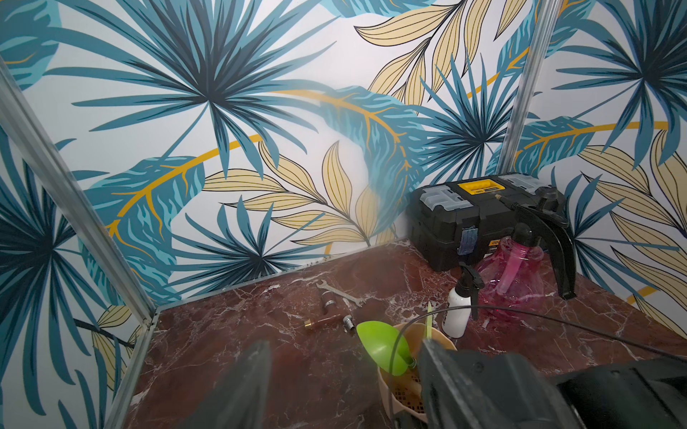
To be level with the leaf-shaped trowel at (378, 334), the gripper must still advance 21 cm.
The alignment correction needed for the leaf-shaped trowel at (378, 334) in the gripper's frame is 6 cm to the right and 26 cm down.
